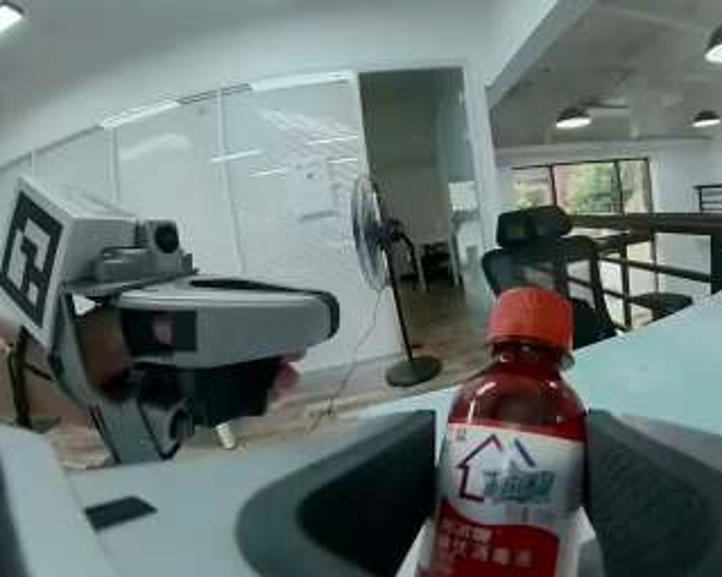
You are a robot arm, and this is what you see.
**Question:** Depth estimate for pixel (x=548, y=365), please.
**Answer:** Pixel (x=548, y=365) sits 0.3 ft from the camera.

**Question:** which one closer to camera, pixel (x=259, y=57) or the bottle? If something is missing from the image, reply "null".
**Answer:** Comparing how far pixel (x=259, y=57) and the bottle are from the camera, the nearer is the bottle.

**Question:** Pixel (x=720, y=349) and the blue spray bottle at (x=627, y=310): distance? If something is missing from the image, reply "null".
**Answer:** null

